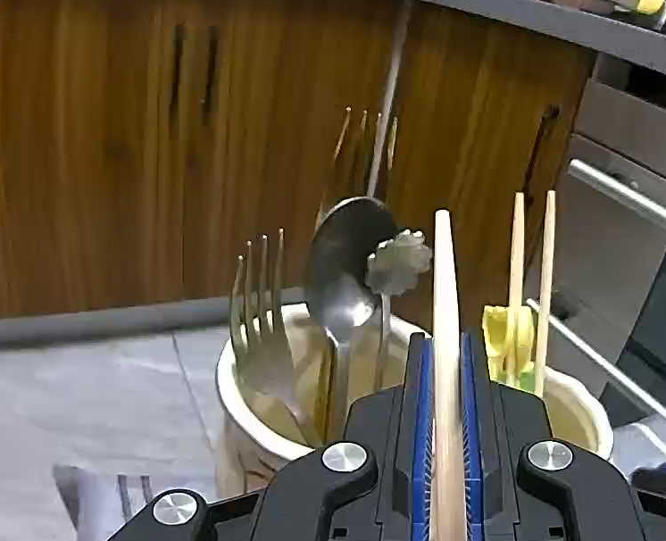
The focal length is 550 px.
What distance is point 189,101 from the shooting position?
93.2 centimetres

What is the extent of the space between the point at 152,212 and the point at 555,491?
1.029 metres

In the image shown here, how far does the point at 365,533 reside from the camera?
0.233ft

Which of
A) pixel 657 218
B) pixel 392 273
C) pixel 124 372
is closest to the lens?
pixel 392 273

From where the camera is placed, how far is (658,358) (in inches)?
23.30

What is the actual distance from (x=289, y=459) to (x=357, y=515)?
8.3cm

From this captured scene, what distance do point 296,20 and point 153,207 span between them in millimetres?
437

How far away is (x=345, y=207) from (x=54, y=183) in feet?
2.900

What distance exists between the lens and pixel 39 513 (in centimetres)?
75.7

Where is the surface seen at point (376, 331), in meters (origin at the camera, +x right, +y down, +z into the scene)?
(0.016, 0.023, 0.205)

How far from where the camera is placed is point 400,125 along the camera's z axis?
1062 millimetres

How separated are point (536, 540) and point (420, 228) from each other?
0.988 meters

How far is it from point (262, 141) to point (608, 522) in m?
1.029

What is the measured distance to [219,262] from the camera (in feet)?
3.754

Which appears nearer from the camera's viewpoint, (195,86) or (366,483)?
(366,483)

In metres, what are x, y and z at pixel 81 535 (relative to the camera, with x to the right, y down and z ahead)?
(-0.150, 0.150, 0.265)

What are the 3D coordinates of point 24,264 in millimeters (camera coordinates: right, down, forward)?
(-606, 4, 951)

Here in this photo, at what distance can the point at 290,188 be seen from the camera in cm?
111.7

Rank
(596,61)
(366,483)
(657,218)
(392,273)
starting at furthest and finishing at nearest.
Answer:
(596,61) → (657,218) → (392,273) → (366,483)

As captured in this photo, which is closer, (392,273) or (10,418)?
(392,273)

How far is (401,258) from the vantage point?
7.90 inches

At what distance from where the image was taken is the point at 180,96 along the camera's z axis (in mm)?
921
